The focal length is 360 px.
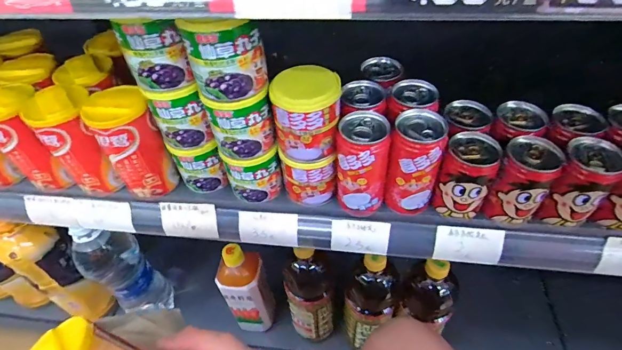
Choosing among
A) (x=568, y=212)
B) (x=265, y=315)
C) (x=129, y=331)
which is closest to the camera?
(x=129, y=331)

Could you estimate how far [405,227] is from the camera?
40.5 centimetres

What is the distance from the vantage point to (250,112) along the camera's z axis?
0.33m

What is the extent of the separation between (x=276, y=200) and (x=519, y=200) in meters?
0.26

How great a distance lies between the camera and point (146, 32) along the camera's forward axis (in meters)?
0.29

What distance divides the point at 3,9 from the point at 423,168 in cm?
34.6

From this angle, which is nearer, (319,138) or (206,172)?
(319,138)

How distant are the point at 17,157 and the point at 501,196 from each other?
0.54m

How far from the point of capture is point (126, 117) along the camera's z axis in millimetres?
360

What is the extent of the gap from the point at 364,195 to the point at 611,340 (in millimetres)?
557

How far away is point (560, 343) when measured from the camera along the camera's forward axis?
657 millimetres

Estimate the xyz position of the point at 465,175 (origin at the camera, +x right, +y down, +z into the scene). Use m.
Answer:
(0.148, 0.001, 0.342)

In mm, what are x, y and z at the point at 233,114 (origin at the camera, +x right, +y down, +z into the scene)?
(-71, -56, 328)

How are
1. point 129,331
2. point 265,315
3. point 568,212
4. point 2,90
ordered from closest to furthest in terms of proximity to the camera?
point 129,331 < point 568,212 < point 2,90 < point 265,315

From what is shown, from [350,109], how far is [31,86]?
0.36 meters

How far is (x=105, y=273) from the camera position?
0.61m

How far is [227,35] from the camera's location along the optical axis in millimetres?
290

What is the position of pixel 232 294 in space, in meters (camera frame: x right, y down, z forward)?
(-0.133, 0.203, 0.602)

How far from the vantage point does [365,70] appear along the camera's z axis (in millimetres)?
415

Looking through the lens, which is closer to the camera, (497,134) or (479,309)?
(497,134)

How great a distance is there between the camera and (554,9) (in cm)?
19.0

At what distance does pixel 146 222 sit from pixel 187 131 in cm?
15.6

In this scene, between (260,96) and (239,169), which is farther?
(239,169)
